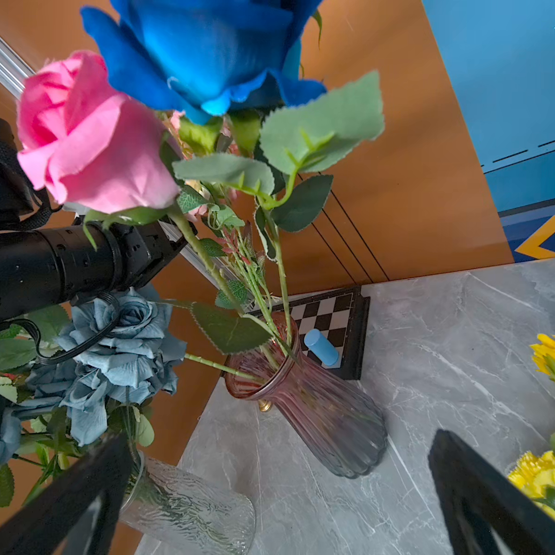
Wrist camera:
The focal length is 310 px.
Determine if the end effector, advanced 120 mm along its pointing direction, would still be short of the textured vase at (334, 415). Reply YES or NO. YES
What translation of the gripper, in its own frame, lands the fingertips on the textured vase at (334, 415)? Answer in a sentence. In the end effector's own frame, reaching the textured vase at (334, 415) takes a move of 60 mm right, 206 mm down and 186 mm forward.
